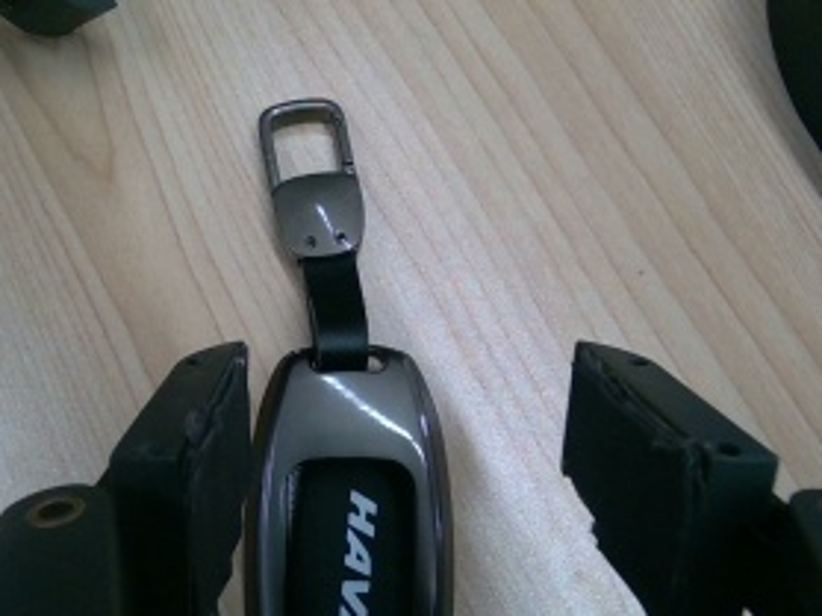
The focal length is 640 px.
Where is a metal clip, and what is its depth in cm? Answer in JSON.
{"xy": [319, 207], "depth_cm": 14.6}
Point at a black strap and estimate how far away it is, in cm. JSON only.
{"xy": [331, 278], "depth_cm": 14.0}
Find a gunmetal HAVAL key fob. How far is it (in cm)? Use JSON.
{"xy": [349, 508], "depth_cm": 13.1}
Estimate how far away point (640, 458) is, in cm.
7.8
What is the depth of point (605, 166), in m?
0.161
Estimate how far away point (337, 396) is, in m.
0.129
